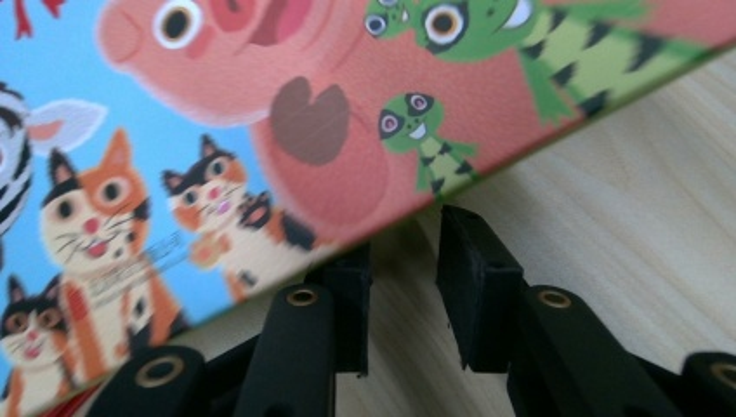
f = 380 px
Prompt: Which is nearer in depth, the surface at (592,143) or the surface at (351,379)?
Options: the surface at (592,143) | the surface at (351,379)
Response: the surface at (351,379)

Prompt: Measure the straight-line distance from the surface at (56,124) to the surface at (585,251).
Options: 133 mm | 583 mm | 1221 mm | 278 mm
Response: 133 mm

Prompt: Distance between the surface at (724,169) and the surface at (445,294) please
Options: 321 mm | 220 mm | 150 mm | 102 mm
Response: 102 mm

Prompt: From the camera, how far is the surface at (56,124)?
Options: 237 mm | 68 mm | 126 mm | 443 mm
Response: 68 mm

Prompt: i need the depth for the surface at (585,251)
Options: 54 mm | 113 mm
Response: 113 mm

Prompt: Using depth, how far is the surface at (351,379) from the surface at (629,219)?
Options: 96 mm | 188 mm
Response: 96 mm

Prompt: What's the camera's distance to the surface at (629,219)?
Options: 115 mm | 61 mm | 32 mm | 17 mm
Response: 115 mm

